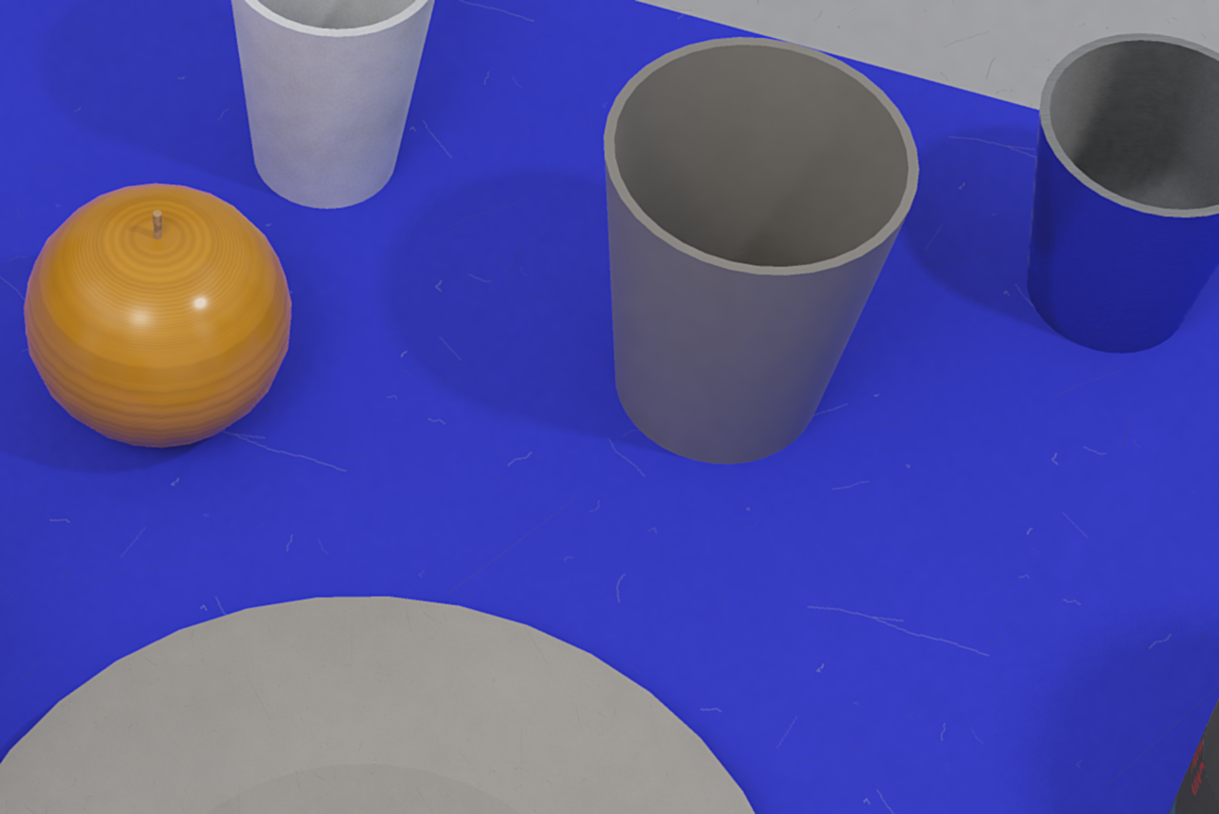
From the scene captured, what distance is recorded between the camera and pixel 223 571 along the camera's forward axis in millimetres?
1018

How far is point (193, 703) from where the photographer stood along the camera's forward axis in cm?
97.5

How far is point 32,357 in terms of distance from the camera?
3.340ft

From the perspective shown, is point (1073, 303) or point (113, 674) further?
point (1073, 303)

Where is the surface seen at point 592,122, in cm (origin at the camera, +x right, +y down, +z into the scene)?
(-0.6, -9.4, 114.2)

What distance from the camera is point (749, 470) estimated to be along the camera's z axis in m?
1.060

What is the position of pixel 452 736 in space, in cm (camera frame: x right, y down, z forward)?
(-4.5, 9.4, 98.2)

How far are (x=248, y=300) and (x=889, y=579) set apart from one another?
0.691ft

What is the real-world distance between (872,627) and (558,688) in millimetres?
102

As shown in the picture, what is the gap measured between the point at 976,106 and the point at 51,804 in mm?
409

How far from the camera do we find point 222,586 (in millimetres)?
1015

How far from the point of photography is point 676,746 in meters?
0.979

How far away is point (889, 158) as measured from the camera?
101.3 cm

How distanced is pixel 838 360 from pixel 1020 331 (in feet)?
0.280

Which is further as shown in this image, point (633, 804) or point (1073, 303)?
point (1073, 303)

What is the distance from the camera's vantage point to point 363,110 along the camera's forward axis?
3.498 feet

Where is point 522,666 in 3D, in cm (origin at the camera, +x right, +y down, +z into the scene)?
(-2.5, 7.5, 99.2)

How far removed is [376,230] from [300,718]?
0.630 ft

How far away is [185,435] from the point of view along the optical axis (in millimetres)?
1015

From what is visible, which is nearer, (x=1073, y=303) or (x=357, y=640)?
(x=357, y=640)

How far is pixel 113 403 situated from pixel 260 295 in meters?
0.053
